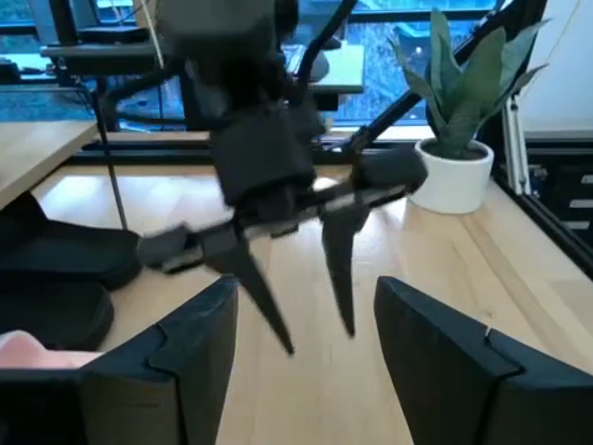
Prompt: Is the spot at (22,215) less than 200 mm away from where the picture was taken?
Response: no

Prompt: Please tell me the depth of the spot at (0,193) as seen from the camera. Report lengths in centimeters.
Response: 26.4 cm or so.

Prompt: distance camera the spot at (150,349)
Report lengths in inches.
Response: Somewhere near 2.5 in.

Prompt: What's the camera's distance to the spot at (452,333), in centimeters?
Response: Roughly 7.4 cm.

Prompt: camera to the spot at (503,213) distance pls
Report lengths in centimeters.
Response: I'd estimate 54.5 cm.

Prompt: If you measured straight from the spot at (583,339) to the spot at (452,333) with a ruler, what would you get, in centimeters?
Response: 36.4 cm or so.

